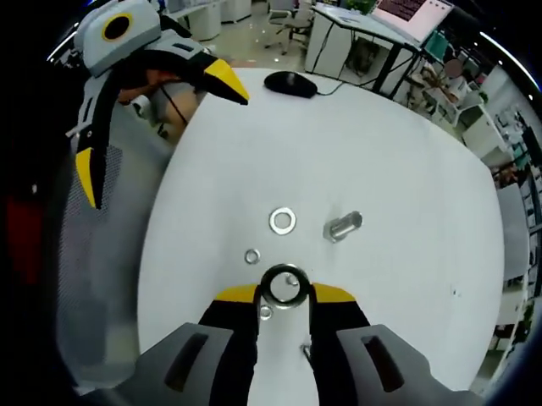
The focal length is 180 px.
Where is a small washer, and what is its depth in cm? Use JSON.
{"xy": [283, 211], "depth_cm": 23.5}
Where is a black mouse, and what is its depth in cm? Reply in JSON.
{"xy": [284, 82], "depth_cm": 29.5}
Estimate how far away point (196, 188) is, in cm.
23.8
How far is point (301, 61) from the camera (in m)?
1.665
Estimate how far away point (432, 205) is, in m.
0.260
